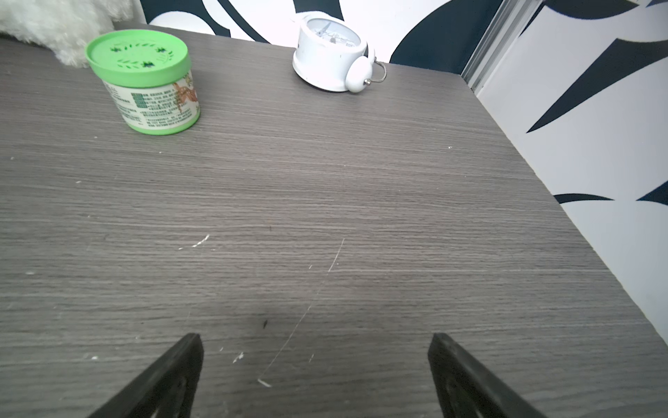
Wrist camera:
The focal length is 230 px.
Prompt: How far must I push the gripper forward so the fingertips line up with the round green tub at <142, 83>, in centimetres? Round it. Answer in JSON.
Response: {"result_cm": 13}

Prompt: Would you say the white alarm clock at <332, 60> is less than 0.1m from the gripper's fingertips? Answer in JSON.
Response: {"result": false}

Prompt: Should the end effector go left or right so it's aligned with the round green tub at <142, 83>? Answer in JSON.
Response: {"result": "left"}

